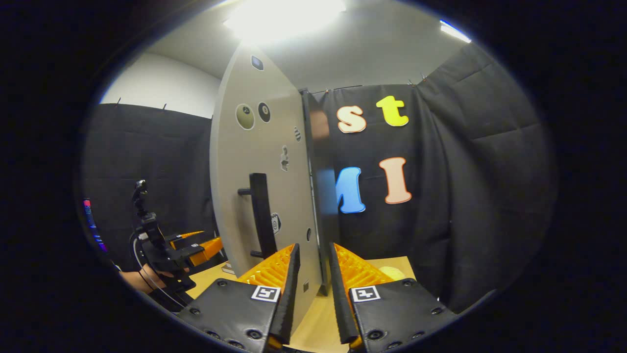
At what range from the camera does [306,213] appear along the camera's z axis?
409 mm

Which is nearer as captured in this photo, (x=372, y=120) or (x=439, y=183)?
(x=439, y=183)

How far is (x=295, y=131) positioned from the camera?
39.5 cm

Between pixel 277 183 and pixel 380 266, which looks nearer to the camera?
pixel 277 183

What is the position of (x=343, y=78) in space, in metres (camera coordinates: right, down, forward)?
(0.247, -0.973, 1.024)

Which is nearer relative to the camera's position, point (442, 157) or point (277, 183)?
point (277, 183)

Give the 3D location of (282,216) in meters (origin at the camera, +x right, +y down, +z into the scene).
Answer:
(-0.059, 0.077, 0.277)

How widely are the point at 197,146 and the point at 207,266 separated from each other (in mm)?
975

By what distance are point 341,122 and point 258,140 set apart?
815mm

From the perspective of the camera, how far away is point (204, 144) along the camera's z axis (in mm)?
776

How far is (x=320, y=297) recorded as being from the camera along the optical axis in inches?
17.87

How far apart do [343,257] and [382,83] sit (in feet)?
4.273

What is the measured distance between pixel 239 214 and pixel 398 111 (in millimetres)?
1073

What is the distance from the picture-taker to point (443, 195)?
63.9cm

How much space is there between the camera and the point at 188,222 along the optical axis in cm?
74.9

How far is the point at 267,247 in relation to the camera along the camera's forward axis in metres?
0.162

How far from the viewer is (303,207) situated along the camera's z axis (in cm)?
40.0

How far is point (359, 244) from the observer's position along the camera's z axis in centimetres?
79.4

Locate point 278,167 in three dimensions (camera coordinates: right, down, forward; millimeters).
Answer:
(-68, -27, 286)

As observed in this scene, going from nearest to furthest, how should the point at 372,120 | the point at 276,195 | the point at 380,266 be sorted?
the point at 276,195
the point at 380,266
the point at 372,120

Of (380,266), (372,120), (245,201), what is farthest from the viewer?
(372,120)

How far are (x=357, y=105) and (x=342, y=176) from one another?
574 millimetres

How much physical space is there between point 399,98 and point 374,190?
2.489 ft
